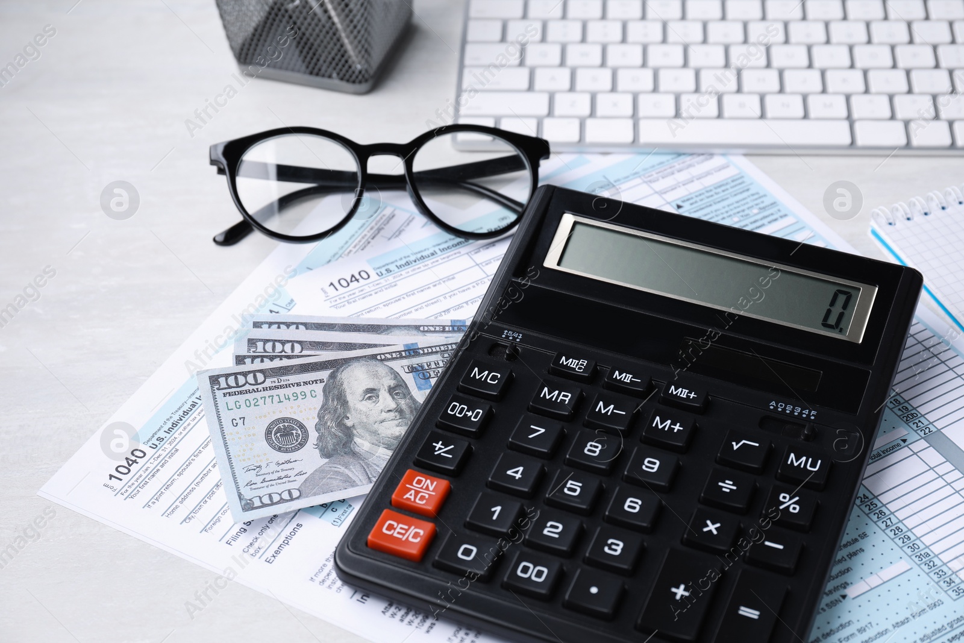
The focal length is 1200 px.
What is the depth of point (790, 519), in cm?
36.0
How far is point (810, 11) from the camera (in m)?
0.532
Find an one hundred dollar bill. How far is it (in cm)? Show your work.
Pixel: (313, 422)
Endpoints: (219, 463), (456, 345)
Size in the image = sqrt((456 - 219)^2 + (463 - 345)^2) = 265 px
Actual size ≈ 9.1 cm
Distance = focal length * actual size / size in the image = 1200 * 9.1 / 265 = 41.2 cm
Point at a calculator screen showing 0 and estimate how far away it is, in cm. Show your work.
Pixel: (711, 276)
Endpoints: (557, 238), (870, 313)
Size in the image = sqrt((870 - 557)^2 + (313 - 238)^2) = 322 px
Actual size ≈ 11.1 cm
Distance = focal length * actual size / size in the image = 1200 * 11.1 / 322 = 41.4 cm
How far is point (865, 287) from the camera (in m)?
0.407
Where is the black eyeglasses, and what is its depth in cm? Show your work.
Pixel: (341, 179)
Endpoints: (229, 185), (538, 173)
Size in the image = sqrt((538 - 229)^2 + (185 - 173)^2) = 309 px
Actual size ≈ 12.6 cm
Distance = focal length * actual size / size in the image = 1200 * 12.6 / 309 = 48.9 cm
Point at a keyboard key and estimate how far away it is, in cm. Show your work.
Pixel: (748, 133)
Endpoints: (640, 131), (848, 133)
Size in the image = sqrt((848 - 640)^2 + (133 - 131)^2) = 208 px
Actual size ≈ 8.6 cm
Distance = focal length * actual size / size in the image = 1200 * 8.6 / 208 = 49.6 cm
